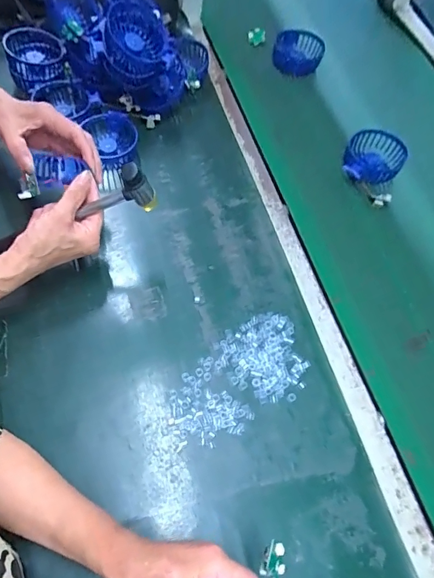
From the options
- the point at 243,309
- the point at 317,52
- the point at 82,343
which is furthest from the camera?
the point at 317,52

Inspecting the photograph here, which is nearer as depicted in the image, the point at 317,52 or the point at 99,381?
the point at 99,381

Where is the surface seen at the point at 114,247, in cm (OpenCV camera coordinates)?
(-14.3, -5.3, 55.5)

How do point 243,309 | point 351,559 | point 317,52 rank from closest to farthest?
point 351,559 → point 243,309 → point 317,52

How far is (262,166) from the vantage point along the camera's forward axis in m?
0.680

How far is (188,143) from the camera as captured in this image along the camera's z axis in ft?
2.213

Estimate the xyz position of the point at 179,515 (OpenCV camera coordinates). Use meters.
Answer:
(-0.038, 0.237, 0.382)

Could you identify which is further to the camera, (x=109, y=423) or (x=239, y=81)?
(x=239, y=81)

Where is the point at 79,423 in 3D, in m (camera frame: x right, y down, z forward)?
(-0.158, 0.155, 0.422)

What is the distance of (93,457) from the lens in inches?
15.92

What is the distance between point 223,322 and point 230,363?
5.7 cm

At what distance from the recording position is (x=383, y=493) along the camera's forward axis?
0.434 m

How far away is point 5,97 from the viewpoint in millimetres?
519

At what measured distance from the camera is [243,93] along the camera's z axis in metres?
0.895

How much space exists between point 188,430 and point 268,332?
0.160 metres

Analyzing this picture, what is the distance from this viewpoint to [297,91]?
85.7cm

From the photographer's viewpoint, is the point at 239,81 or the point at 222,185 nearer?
the point at 222,185

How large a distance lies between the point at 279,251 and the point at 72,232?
0.277 metres

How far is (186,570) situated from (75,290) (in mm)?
355

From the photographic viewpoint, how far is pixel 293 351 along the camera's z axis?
50.1 centimetres

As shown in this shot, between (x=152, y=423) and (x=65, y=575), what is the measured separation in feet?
0.569

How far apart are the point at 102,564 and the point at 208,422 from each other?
0.619ft

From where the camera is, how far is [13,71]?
66.6 centimetres
